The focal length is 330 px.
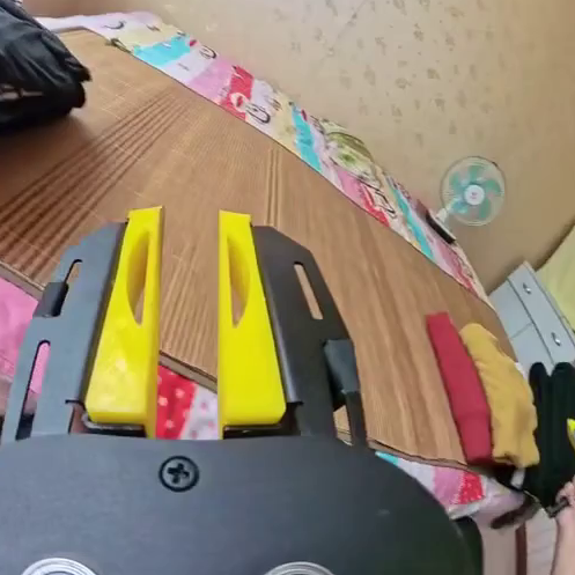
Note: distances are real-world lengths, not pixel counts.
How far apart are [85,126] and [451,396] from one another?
0.923 metres

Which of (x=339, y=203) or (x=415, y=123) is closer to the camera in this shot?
(x=339, y=203)

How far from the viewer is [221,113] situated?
904mm

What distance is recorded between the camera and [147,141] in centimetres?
56.3

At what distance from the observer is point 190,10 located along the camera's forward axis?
1.265 meters

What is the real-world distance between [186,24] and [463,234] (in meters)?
2.233

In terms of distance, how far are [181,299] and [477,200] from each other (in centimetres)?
182.2

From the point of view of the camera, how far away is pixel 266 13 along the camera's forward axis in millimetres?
1309

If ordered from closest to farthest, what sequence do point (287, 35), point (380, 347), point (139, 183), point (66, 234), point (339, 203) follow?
point (66, 234) < point (139, 183) < point (380, 347) < point (339, 203) < point (287, 35)

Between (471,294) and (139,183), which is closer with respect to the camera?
(139,183)

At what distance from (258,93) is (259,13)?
20.14 inches

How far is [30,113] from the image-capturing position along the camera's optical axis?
13.28 inches

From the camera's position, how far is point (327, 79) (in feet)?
5.122

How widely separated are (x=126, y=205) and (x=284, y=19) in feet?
5.181

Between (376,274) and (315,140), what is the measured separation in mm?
845

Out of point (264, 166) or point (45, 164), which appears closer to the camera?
point (45, 164)

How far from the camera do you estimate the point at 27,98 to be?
0.990ft

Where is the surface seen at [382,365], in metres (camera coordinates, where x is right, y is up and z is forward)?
(0.182, -0.148, 0.620)

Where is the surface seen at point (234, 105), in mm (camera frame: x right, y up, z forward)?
(-167, 641, 1026)

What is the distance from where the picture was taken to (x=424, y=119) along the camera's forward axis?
171.3 centimetres

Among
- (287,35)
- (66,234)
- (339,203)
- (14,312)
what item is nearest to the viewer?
(14,312)

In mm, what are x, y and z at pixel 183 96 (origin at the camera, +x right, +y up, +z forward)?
(-291, 566, 819)

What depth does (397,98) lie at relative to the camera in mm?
1635
